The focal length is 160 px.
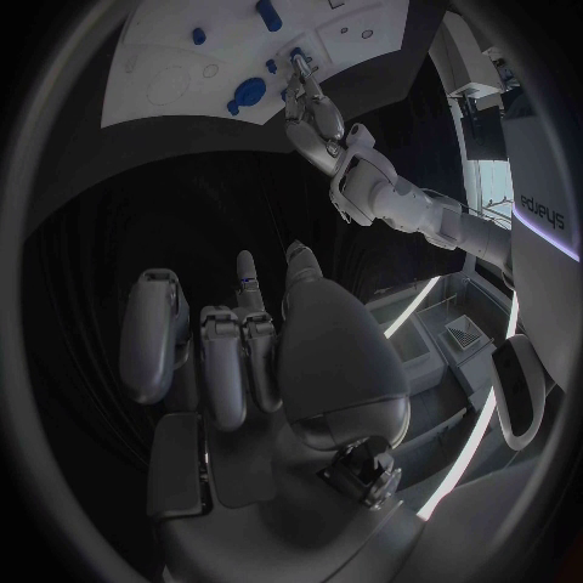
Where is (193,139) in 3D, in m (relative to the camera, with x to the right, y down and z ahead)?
(-0.208, -0.270, 0.267)

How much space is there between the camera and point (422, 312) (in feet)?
7.68

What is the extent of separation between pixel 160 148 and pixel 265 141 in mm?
364

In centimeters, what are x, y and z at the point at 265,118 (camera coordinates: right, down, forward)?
(-5.7, -35.7, 33.1)

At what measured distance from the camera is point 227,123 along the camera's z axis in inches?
11.11

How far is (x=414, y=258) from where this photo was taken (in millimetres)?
1132

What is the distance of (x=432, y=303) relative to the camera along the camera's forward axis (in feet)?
7.79

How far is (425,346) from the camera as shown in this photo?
185.4 centimetres

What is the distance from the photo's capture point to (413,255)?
1120 millimetres

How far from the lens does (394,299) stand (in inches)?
107.27

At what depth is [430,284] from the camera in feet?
5.34

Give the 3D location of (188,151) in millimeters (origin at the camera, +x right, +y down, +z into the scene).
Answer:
(-237, -270, 296)

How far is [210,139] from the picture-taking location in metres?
0.30

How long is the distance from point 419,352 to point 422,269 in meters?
1.27

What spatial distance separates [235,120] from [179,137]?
13.1 centimetres
